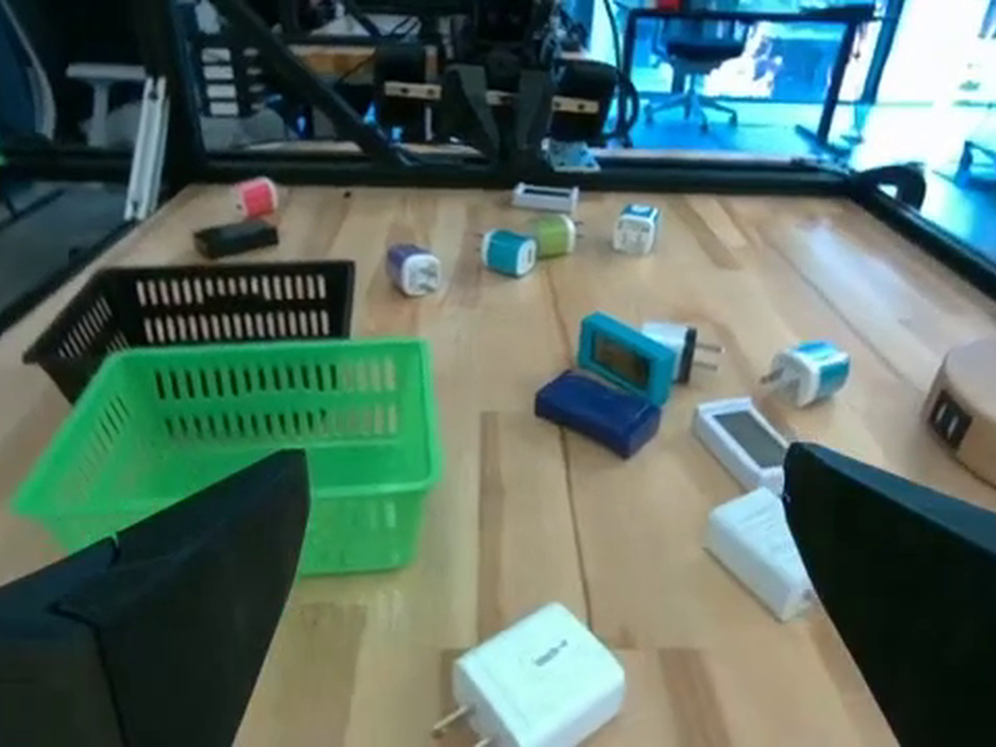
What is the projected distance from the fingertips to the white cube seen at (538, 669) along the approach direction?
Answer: 3.0 in
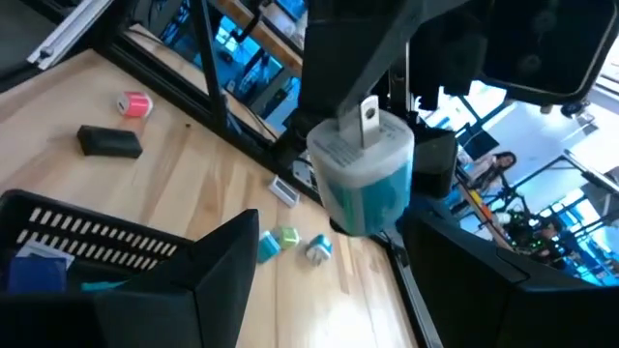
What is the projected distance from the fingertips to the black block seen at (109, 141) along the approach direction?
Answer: 10.1 in
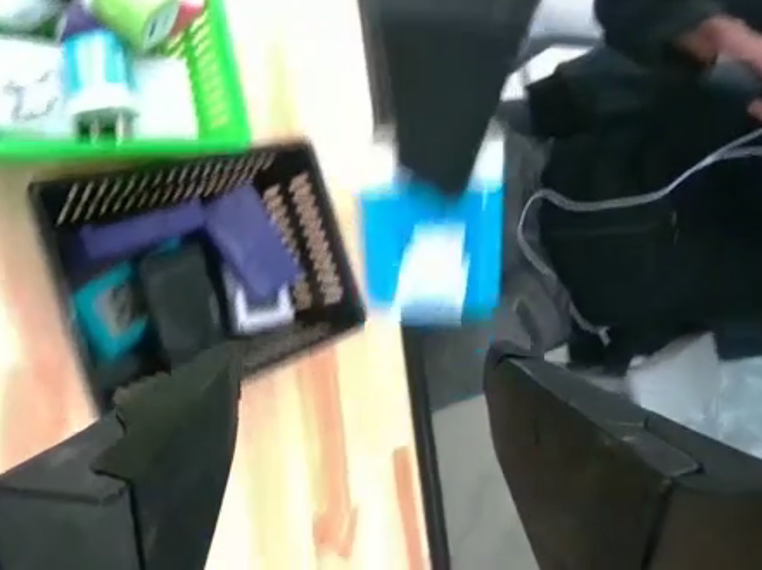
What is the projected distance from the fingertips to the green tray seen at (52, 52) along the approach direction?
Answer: 7.3 in
